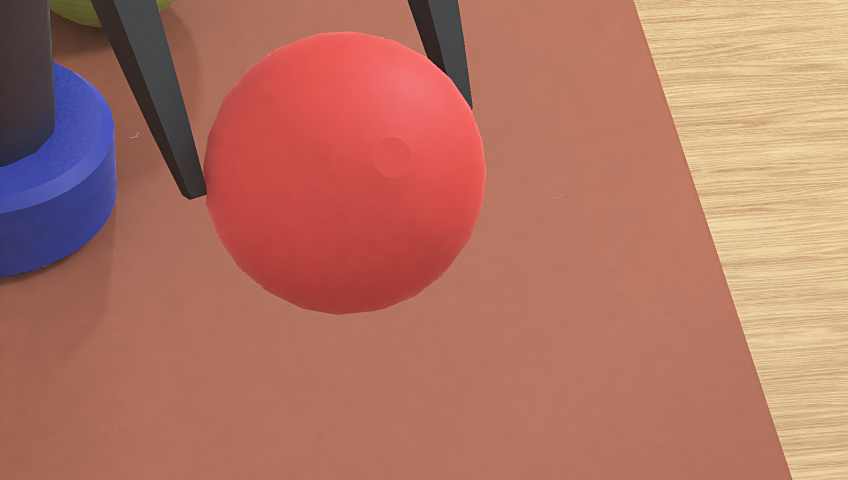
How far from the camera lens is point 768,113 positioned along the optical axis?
2.361 m

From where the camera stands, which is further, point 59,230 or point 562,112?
point 562,112

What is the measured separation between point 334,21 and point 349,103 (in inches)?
18.12

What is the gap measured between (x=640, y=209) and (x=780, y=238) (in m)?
1.113

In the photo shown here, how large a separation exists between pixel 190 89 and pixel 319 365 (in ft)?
0.530

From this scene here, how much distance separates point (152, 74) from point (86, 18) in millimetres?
424

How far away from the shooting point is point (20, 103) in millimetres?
1092

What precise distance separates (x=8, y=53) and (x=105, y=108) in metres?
0.064

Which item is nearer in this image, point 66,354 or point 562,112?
point 66,354

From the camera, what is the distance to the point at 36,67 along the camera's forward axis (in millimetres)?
1091

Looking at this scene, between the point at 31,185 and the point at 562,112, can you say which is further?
the point at 562,112

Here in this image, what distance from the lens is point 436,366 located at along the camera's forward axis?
1.080 metres

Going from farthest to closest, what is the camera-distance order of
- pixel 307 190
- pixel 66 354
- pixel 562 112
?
pixel 562 112
pixel 66 354
pixel 307 190

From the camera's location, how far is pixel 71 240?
111.3cm

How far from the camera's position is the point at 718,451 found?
3.447 feet

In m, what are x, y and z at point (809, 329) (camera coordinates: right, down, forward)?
(0.256, 0.060, 2.173)

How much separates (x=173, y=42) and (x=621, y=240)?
0.198 m

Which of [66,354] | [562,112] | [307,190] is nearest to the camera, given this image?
[307,190]

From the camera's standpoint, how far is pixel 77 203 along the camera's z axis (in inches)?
43.58

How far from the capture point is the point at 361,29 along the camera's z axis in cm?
123.0

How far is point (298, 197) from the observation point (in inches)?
30.48

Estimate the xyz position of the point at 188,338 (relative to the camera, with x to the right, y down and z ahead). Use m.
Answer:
(-0.079, 0.033, 1.089)

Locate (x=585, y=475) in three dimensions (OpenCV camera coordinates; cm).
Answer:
(5.1, 7.5, 104.0)
